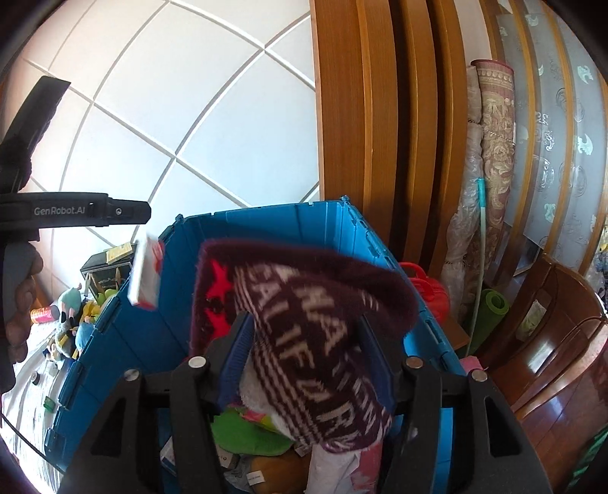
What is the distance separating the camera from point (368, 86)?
1.507ft

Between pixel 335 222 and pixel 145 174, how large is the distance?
0.610m

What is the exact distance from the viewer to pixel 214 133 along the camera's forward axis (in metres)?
0.584

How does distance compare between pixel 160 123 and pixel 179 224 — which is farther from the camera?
pixel 160 123

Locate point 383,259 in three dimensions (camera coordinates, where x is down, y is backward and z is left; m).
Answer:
(0.002, -0.303, -0.107)

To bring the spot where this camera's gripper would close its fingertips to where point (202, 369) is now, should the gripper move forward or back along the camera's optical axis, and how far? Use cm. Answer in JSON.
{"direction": "back", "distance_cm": 6.0}

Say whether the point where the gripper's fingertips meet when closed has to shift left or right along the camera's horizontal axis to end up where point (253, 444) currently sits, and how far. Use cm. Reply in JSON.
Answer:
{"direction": "left", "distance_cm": 7.6}

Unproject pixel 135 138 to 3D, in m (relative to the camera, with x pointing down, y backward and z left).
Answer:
(-0.375, -0.519, 0.524)

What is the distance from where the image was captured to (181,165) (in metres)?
0.609

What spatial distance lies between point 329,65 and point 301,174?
35.2cm

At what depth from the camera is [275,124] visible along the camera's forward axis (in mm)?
605

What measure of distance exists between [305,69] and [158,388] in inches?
29.99

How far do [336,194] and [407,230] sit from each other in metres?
0.266

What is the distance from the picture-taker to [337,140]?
0.556m

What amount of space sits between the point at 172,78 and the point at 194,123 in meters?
0.180

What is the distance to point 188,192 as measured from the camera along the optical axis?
0.656 metres

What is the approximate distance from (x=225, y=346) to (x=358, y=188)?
63.2cm

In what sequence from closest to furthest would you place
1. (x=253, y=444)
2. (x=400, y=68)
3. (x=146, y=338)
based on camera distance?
(x=253, y=444), (x=146, y=338), (x=400, y=68)

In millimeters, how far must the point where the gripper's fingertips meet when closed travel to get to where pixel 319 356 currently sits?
25

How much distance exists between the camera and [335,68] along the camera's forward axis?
1.465 ft

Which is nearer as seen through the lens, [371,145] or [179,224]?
[179,224]

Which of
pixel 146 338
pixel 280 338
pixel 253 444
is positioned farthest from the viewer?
pixel 146 338

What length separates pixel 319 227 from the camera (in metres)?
0.553

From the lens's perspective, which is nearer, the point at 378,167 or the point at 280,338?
the point at 280,338

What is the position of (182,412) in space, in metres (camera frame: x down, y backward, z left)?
(0.045, -0.050, 0.035)

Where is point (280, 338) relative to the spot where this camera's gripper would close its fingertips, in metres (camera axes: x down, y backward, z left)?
(0.004, 0.016, 0.013)

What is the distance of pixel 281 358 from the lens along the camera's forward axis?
110mm
